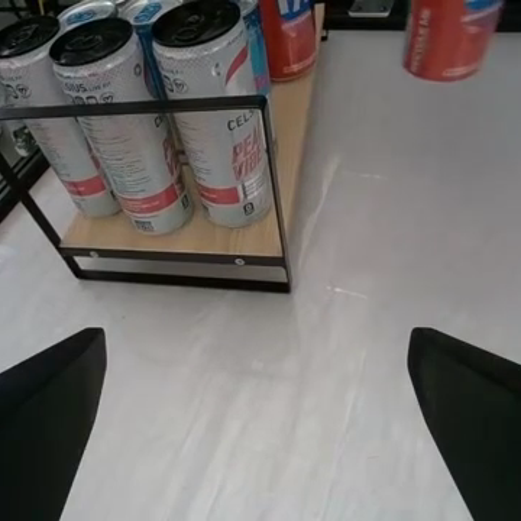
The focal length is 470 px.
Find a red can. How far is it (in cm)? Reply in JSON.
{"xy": [452, 23], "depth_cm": 35.0}
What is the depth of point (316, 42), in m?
0.473
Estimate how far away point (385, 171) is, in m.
0.438
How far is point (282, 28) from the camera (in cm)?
43.4
